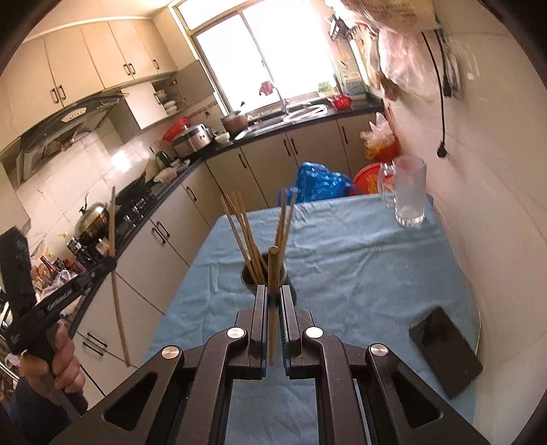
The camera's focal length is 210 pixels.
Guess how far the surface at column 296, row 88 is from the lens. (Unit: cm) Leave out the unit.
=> 156.0
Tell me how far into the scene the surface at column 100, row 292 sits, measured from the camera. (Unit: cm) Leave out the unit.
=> 75.0
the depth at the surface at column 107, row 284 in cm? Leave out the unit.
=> 79.9
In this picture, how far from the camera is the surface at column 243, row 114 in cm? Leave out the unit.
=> 167.2
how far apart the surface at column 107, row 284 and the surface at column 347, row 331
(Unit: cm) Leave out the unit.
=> 106.0
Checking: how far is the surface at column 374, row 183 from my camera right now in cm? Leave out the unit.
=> 84.7
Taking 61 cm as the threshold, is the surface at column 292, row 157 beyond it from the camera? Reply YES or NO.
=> YES
